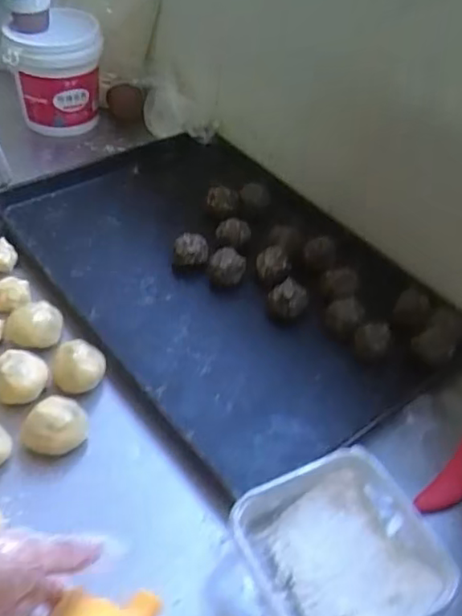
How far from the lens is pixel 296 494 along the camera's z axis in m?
0.585

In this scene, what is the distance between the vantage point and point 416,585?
0.526 metres

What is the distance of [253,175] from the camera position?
94.1cm

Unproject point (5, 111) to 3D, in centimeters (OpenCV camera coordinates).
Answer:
(-48.3, -42.1, 129.5)

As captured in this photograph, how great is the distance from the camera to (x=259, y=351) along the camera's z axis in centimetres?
73.6

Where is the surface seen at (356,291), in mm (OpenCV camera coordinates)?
(158, -20, 770)

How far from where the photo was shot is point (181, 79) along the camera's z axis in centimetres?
102.4

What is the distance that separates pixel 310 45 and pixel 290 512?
2.469 ft

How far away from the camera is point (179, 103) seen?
1.021 m

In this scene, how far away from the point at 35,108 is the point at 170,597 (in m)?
0.804

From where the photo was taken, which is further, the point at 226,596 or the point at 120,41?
the point at 120,41

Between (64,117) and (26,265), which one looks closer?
(26,265)

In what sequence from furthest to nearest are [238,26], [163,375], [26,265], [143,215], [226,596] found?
1. [238,26]
2. [143,215]
3. [26,265]
4. [163,375]
5. [226,596]

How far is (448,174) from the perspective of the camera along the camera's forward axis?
40.09 inches

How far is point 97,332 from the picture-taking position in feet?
2.358

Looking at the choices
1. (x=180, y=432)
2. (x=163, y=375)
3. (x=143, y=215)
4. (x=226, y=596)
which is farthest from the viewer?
(x=143, y=215)

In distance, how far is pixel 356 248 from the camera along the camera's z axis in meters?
0.799

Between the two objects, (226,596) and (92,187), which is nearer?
(226,596)

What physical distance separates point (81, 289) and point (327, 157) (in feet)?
1.596

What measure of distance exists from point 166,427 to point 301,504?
0.160 meters

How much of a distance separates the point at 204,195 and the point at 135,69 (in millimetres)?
301

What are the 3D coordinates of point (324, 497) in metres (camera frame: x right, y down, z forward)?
(0.089, 0.180, 0.583)

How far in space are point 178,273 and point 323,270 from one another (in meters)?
0.191
